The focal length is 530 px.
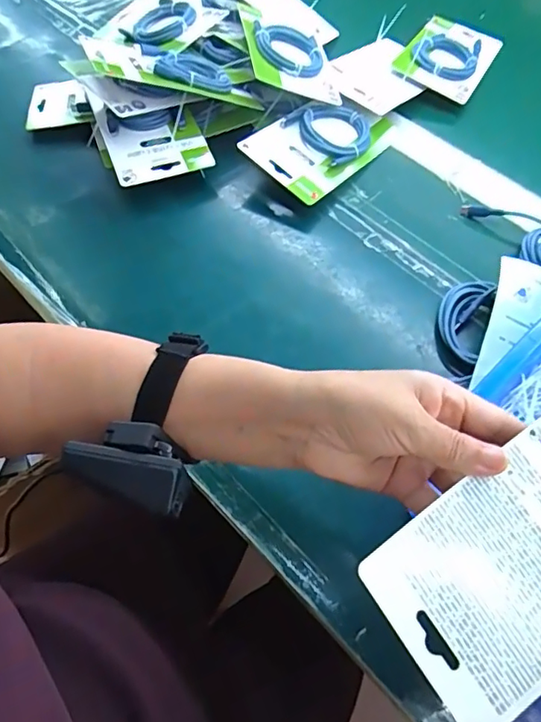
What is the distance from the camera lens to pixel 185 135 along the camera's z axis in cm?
56.5

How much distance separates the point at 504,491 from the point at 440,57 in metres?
0.577

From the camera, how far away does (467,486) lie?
27.4cm

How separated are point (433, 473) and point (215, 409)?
129mm

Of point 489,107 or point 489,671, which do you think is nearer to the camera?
point 489,671

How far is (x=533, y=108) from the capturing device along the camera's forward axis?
0.640 m

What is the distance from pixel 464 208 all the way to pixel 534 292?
134 mm

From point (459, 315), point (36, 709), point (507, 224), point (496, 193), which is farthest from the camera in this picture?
point (496, 193)

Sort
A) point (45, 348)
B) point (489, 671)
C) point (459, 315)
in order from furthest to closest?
point (459, 315) → point (45, 348) → point (489, 671)

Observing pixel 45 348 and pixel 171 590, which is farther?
pixel 171 590

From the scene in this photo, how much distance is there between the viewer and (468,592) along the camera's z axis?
26.1cm

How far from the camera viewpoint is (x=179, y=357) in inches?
12.54

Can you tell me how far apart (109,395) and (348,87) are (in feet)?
1.539

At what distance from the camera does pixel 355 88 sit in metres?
0.615

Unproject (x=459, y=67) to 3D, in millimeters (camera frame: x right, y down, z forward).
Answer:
(228, -354, 641)

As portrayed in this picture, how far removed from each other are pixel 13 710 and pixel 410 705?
0.778ft

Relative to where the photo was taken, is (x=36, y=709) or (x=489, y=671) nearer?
(x=36, y=709)

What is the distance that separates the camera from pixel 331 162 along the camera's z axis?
0.554 m

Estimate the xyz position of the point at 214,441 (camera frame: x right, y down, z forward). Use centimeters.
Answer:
(-3.3, 4.7, 31.2)

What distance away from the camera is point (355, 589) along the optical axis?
0.370m

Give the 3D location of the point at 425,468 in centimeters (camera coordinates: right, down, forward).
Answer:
(8.7, 6.1, 29.9)

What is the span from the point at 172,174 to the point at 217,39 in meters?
0.216

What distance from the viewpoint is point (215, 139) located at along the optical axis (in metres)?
0.587
